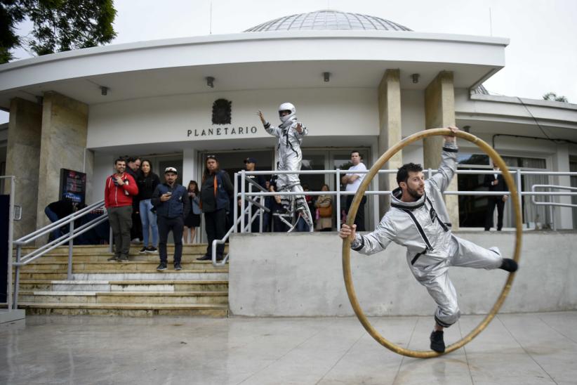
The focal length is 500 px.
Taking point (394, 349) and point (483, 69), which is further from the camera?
point (483, 69)

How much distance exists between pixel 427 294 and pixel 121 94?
1044 cm

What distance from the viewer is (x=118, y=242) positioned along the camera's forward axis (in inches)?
399

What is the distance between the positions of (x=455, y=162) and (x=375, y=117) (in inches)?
325

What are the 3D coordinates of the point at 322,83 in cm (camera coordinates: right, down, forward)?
(93, -296, 1370)

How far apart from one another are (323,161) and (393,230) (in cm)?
963

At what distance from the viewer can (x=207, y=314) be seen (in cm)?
853

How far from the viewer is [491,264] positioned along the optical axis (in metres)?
5.39

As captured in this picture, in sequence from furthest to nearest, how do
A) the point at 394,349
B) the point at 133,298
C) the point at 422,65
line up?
the point at 422,65 → the point at 133,298 → the point at 394,349

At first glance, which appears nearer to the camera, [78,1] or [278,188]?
[278,188]

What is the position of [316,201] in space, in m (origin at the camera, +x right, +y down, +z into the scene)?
(0.66, 0.23, 12.00)

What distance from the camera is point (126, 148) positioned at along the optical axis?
15141 mm

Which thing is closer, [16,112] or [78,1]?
[16,112]

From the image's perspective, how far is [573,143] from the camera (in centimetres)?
1678

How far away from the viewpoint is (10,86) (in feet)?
45.3

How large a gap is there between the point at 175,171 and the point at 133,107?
581 centimetres

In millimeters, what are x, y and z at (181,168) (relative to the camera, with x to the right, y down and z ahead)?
(-3278, -742, 15391)

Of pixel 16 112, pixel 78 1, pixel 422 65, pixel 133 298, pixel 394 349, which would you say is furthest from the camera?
pixel 78 1

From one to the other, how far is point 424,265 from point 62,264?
27.5 feet

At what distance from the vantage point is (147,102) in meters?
14.7

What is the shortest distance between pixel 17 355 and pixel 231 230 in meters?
4.29

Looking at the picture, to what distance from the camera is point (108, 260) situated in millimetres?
10320

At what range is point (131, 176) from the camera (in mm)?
10234
